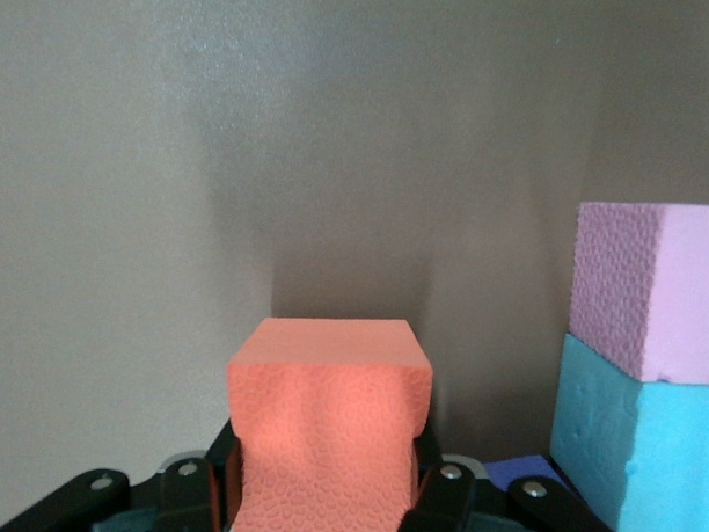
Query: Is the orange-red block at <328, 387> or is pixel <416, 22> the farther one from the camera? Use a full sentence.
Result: Of the orange-red block at <328, 387> and pixel <416, 22>, the more remote from the camera is pixel <416, 22>.
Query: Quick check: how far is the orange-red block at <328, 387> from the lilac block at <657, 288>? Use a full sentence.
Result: A string stretched from the orange-red block at <328, 387> to the lilac block at <657, 288> would measure 110 mm.
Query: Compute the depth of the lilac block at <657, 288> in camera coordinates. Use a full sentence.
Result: The range from the camera to the lilac block at <657, 288> is 143 mm.
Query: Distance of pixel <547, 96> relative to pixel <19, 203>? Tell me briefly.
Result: Pixel <19, 203> and pixel <547, 96> sit about 221 mm from each other.
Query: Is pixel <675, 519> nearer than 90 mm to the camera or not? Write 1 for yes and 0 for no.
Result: 0
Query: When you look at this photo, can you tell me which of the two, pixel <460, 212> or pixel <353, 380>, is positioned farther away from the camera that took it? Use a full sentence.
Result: Comparing pixel <353, 380> and pixel <460, 212>, the more distant object is pixel <460, 212>.
